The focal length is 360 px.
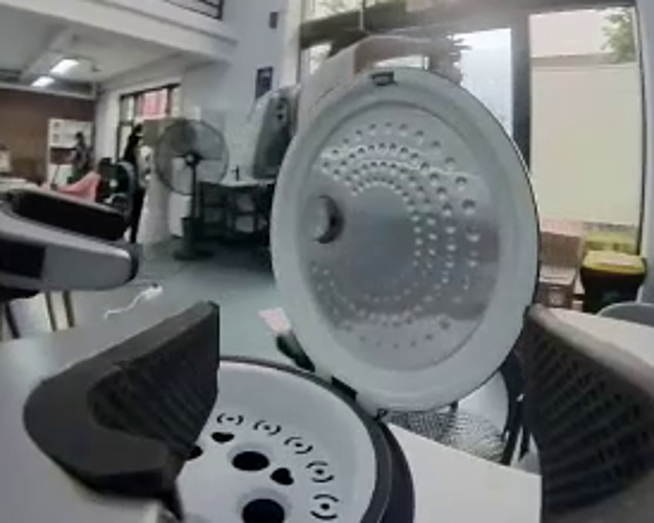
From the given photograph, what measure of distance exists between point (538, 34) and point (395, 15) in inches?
63.47

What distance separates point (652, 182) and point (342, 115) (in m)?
3.028

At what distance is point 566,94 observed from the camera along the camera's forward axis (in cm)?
254.2

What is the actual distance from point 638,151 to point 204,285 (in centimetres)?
414.7

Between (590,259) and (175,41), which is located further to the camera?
(175,41)

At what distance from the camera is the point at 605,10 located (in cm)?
208.7

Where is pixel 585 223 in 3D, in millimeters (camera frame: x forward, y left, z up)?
(2744, -2228, 198)

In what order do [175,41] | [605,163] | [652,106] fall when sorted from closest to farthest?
[652,106], [605,163], [175,41]

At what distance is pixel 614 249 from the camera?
2636 mm

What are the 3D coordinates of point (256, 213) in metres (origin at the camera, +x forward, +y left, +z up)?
(4.747, 0.922, 0.595)

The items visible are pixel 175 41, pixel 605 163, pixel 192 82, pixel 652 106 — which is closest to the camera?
pixel 652 106

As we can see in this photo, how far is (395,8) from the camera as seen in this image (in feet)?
10.746

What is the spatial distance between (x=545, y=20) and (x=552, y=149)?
122.7cm

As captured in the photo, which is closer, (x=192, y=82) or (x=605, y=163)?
(x=605, y=163)

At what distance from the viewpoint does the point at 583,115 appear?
2.512 m

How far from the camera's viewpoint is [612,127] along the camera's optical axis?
7.827 feet

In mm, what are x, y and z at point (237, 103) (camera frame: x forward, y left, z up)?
(4871, 1352, 2209)

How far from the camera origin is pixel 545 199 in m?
2.921

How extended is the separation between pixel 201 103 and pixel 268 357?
459.1 centimetres

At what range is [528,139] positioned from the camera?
2864mm

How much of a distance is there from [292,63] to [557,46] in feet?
10.668

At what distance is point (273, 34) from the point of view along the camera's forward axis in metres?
4.180

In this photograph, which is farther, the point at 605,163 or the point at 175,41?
the point at 175,41
